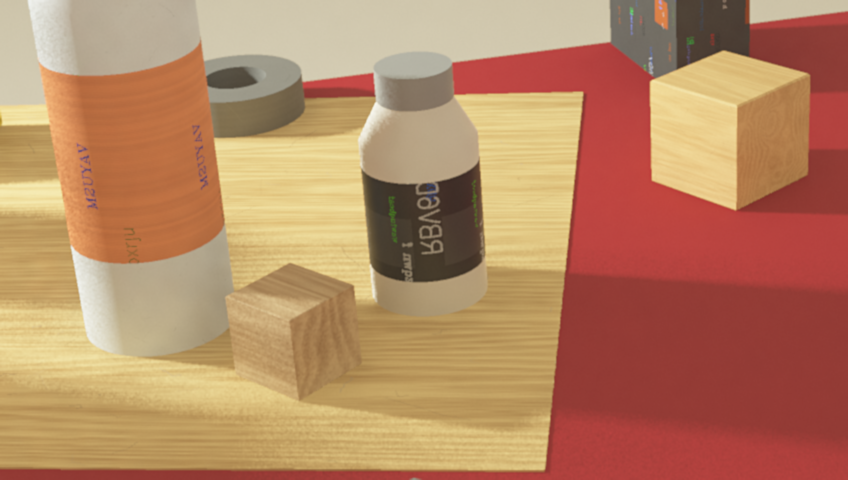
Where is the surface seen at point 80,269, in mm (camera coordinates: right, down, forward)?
(-132, 11, 676)

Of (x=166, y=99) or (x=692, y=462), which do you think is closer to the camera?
(x=692, y=462)

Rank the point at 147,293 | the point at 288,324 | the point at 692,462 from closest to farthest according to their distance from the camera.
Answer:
the point at 692,462 → the point at 288,324 → the point at 147,293

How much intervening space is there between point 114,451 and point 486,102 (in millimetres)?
340

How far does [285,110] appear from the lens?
2.888 ft

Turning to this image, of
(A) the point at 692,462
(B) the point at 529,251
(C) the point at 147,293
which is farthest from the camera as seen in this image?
(B) the point at 529,251

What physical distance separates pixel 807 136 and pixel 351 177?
20.7cm

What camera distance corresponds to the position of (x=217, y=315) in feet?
2.250

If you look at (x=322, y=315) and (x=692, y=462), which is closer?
(x=692, y=462)

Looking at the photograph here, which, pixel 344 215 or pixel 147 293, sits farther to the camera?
pixel 344 215

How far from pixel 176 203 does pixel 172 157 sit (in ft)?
0.060

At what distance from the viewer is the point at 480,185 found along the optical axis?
2.254 ft

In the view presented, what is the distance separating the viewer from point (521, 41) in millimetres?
3540

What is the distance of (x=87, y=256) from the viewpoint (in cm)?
66.7

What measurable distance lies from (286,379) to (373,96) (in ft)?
0.991

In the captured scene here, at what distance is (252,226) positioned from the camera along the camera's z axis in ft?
2.553

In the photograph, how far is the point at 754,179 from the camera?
2.495 ft

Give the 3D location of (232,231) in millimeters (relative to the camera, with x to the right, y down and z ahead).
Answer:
(-84, -4, 775)

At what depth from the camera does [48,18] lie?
24.64 inches

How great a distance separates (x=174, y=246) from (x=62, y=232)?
14.2 centimetres

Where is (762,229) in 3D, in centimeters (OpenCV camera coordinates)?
(14.2, -0.4, 74.1)

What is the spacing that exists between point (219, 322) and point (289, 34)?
9.958 feet

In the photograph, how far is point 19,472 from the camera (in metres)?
0.611
